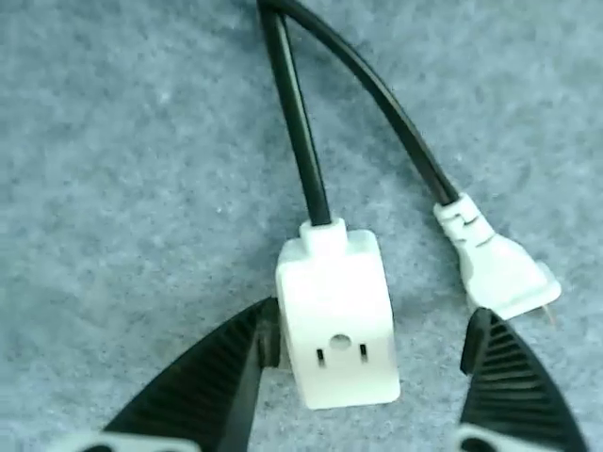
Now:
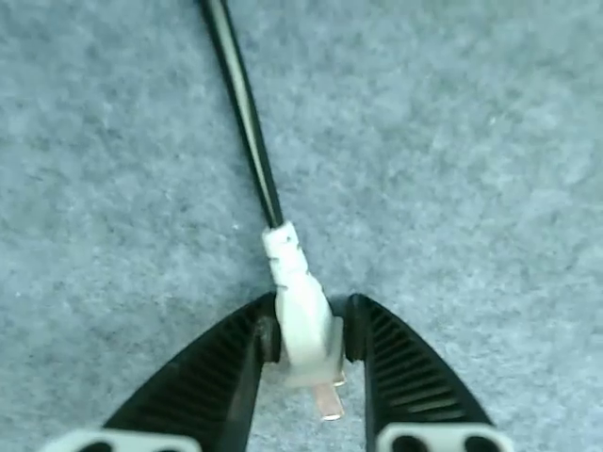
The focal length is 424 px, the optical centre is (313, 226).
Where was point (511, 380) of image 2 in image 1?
out of view
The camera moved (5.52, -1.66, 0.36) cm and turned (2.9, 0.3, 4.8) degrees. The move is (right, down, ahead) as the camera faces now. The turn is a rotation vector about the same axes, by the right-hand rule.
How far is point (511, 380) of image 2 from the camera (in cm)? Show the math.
Same point in image 1: out of view, so can't triangulate
Depth by eye: about 13.0 cm
